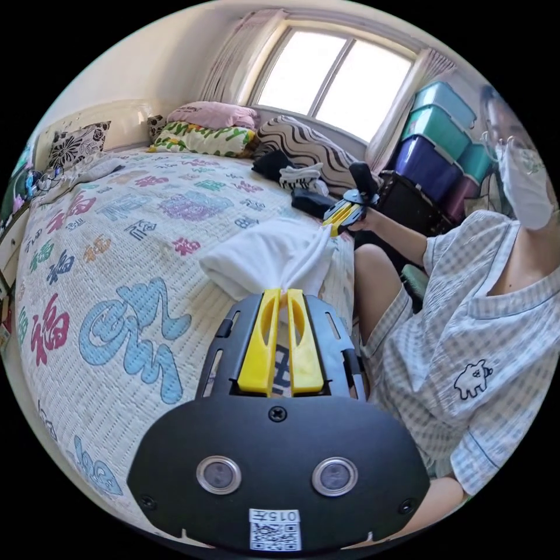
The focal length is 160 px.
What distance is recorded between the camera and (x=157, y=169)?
1.696 feet

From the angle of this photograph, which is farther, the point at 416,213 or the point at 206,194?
the point at 416,213

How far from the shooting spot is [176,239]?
0.885ft

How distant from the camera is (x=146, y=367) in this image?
0.137 metres

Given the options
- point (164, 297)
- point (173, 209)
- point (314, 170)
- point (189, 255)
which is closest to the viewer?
point (164, 297)

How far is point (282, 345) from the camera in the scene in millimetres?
215

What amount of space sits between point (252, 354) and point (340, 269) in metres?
0.350

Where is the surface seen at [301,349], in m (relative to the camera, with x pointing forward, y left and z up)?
(0.076, -0.009, -0.031)

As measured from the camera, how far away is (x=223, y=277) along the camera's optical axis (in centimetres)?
23.6

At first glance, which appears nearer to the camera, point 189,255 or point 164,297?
point 164,297

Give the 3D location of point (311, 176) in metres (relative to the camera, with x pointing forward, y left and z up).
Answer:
(0.683, -0.142, 0.532)

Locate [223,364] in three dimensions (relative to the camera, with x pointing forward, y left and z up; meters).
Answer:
(0.068, 0.027, -0.036)

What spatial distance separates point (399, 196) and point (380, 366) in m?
1.037

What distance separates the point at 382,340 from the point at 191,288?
53.3cm

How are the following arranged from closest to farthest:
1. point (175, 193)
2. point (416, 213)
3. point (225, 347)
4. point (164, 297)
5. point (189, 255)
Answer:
point (225, 347)
point (164, 297)
point (189, 255)
point (175, 193)
point (416, 213)

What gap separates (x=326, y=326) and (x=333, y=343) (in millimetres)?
12

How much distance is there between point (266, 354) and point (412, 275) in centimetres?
84.0

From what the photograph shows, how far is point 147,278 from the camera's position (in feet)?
0.677

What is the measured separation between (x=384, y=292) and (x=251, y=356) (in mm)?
534

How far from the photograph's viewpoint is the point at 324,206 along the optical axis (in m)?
0.575

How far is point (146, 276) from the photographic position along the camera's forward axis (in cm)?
20.7

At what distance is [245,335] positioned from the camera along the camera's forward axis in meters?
0.083

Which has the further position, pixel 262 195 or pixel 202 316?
pixel 262 195
